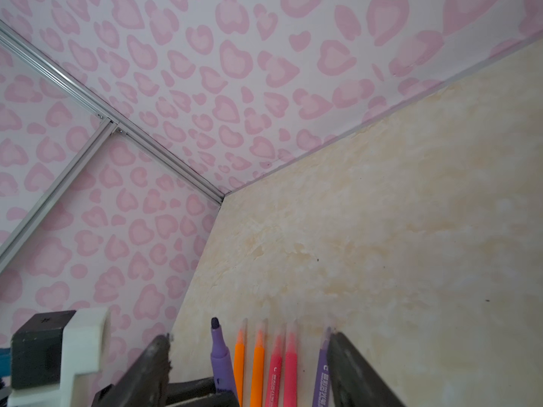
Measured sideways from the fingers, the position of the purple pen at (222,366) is 1.6 centimeters left.
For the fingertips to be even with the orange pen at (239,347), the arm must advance 20.9 centimeters.
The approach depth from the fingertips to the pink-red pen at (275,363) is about 15.6 centimeters.
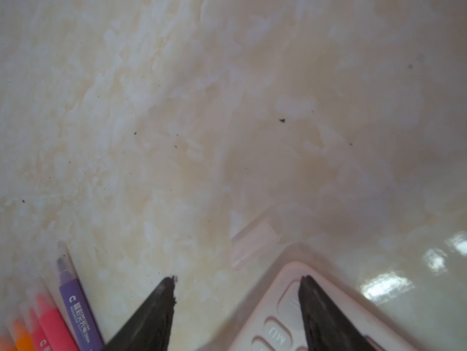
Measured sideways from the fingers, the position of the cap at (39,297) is 23.1 centimeters left.
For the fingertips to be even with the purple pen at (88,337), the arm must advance 4.5 centimeters.
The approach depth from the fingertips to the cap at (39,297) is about 8.8 centimeters.
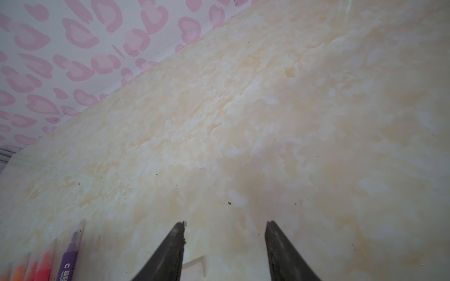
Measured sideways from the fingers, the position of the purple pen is 22.6 centimeters left.
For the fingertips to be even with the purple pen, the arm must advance 7.6 centimeters.
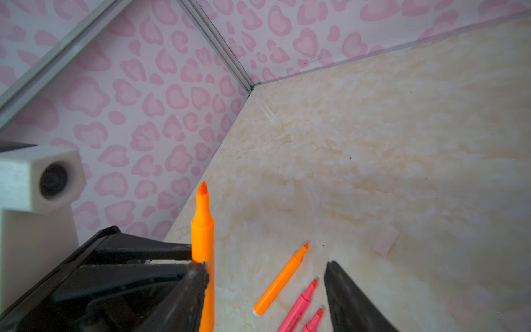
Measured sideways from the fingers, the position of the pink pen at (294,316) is 4.1 centimeters right.
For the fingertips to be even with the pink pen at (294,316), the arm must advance 7.2 centimeters.
